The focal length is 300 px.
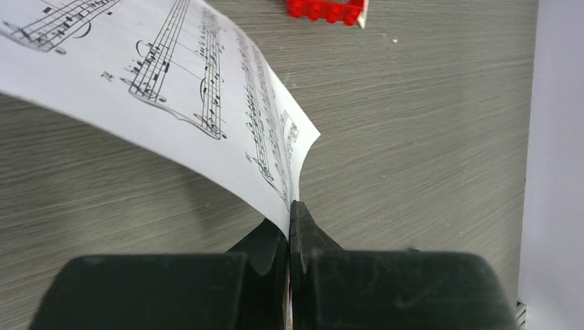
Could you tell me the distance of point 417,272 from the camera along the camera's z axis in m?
0.03

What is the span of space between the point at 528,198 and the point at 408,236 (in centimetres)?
40.2

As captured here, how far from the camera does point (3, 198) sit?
7.32 inches

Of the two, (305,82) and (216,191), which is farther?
(305,82)

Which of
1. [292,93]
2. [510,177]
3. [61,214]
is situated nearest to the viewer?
[61,214]

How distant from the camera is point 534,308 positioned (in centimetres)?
69.5

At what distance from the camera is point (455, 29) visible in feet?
1.34

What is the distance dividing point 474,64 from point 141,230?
1.600ft

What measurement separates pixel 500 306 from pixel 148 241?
9.76 inches

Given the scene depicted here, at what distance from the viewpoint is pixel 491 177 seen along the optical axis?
0.53 meters

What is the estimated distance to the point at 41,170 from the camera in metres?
0.19

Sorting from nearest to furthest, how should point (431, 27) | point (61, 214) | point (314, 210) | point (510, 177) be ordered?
point (61, 214), point (314, 210), point (431, 27), point (510, 177)

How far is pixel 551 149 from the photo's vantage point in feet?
1.93

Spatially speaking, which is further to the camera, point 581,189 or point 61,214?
point 581,189

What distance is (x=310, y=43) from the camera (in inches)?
11.37

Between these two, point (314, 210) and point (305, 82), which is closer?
point (305, 82)

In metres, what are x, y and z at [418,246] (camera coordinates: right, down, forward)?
(0.183, 0.118, 0.436)

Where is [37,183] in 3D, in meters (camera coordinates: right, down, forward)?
(-0.163, 0.012, 0.193)

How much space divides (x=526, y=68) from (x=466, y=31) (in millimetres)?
215

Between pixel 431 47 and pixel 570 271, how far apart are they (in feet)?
1.93

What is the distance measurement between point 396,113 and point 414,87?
4.7 centimetres

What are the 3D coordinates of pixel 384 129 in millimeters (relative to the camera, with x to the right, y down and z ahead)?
(111, -42, 362)

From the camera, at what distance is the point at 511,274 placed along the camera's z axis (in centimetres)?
64.7
